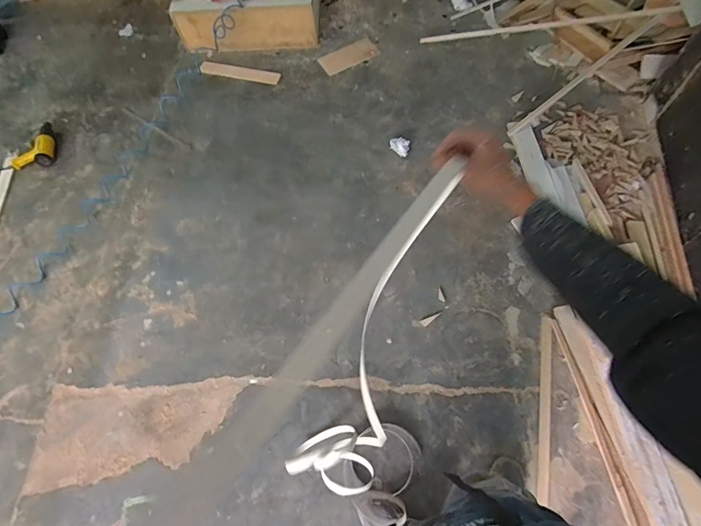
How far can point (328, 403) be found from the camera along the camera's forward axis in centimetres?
134.4

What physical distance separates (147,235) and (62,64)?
3.559 feet

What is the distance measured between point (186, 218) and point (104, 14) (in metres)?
1.400

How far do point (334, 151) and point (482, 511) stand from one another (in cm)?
151.7

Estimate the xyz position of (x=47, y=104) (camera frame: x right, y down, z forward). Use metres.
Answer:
(-1.422, -0.742, 1.891)

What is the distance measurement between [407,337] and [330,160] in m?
0.847

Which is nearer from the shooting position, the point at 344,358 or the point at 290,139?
the point at 344,358

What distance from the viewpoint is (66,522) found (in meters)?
1.239

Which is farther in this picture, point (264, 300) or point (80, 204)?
point (80, 204)

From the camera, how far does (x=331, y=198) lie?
1690 millimetres

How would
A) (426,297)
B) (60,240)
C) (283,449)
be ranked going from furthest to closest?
1. (60,240)
2. (426,297)
3. (283,449)

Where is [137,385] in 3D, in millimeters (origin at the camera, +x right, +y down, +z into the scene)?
(-737, 424, 1392)

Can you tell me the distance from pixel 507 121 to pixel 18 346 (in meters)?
2.192

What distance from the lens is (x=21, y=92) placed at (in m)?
1.909

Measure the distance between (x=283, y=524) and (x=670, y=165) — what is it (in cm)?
188.2

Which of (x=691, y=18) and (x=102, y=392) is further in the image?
(x=691, y=18)

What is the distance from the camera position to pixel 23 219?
64.87 inches

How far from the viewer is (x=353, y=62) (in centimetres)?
192.1

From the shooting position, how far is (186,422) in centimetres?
134.5

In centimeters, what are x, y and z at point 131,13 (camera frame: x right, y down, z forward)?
(-116.0, -131.7, 212.8)

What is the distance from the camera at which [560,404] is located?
1285mm

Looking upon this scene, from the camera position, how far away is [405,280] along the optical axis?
1.488m

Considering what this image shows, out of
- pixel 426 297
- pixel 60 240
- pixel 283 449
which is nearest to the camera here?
pixel 283 449
